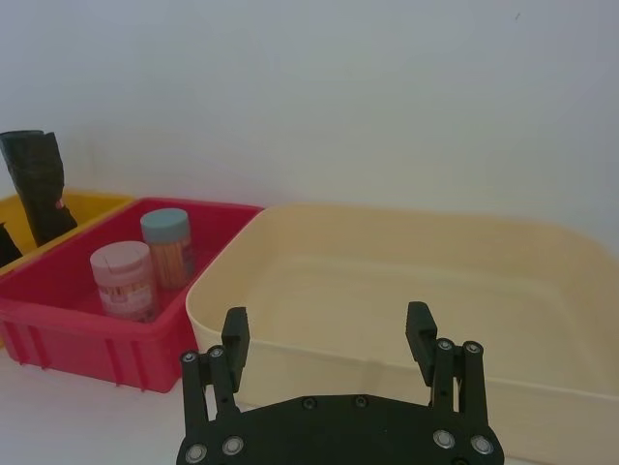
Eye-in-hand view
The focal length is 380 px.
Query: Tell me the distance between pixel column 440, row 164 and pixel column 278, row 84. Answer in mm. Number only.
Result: 209
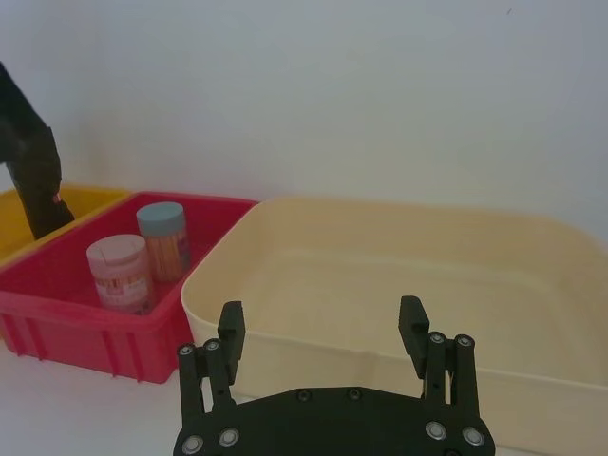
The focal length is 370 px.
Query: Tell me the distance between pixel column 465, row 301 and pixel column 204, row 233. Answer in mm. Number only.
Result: 331
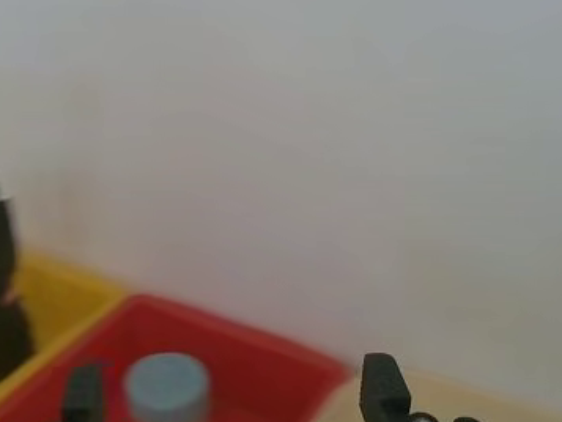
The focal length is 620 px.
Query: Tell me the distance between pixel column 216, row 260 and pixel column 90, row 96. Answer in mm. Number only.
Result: 148
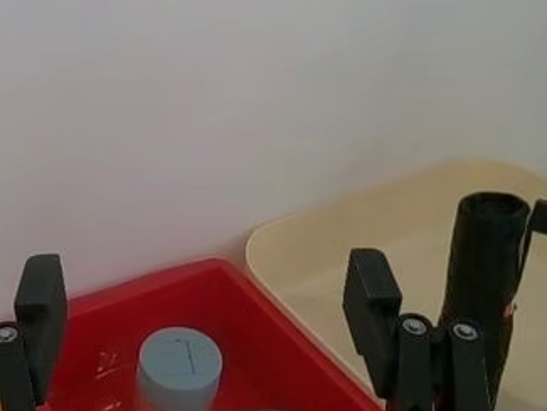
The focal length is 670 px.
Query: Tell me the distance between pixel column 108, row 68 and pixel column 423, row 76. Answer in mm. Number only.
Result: 317
